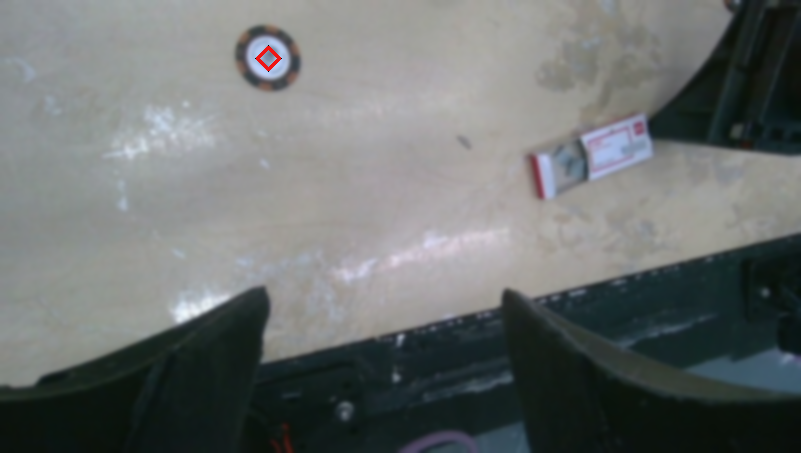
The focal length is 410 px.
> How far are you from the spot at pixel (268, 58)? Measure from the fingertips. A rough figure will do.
195 millimetres
